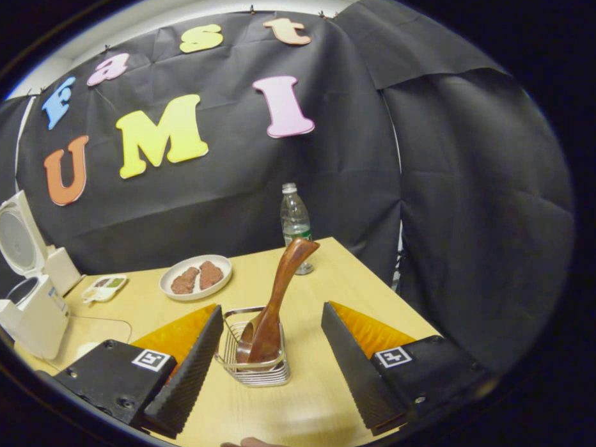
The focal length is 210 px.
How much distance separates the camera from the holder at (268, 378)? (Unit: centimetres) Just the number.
17.7
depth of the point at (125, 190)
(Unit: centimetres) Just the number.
54.2
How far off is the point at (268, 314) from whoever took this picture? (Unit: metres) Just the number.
0.197
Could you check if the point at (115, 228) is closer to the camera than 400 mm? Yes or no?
No
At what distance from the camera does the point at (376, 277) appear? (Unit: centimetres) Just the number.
40.2
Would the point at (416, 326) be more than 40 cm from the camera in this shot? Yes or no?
No
